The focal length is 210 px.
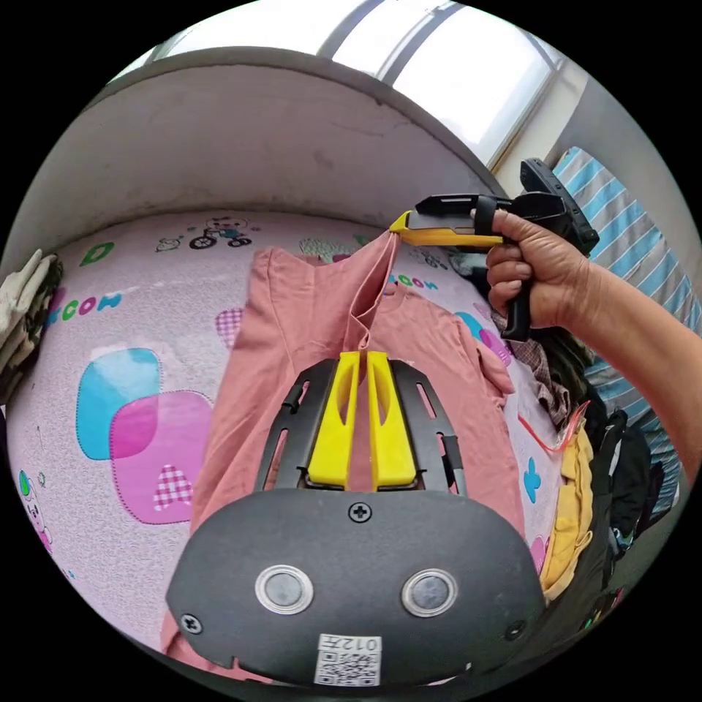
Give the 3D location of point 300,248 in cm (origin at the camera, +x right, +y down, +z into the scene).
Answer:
(-12.3, -24.2, 41.5)

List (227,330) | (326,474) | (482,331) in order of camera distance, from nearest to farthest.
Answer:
(326,474), (227,330), (482,331)

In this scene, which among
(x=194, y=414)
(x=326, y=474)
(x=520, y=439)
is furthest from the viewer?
(x=520, y=439)

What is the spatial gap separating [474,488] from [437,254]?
91.5 cm

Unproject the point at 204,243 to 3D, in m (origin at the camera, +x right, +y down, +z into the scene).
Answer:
(-0.308, -0.230, 0.313)

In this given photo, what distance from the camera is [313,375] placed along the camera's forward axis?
10.2 cm

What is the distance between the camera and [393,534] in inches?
1.61

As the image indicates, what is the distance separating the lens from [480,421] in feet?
1.040

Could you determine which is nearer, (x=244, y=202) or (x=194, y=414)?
(x=194, y=414)

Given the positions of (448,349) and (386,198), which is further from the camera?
(386,198)

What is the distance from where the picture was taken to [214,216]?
15.01 inches

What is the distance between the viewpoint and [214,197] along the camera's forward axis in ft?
1.218

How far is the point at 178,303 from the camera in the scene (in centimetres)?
22.4

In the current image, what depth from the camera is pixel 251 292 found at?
27.8cm

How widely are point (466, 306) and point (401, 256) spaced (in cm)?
26.9

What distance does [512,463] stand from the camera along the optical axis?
28.6cm

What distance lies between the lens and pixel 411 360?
33.2 centimetres

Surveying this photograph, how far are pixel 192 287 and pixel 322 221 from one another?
1.532 feet

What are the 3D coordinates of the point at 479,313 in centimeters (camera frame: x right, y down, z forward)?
(42.1, -14.7, 62.0)

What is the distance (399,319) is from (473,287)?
2.037 feet

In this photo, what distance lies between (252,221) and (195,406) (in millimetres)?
482

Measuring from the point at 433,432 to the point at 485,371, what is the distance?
0.401 m

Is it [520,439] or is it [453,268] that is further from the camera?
[453,268]
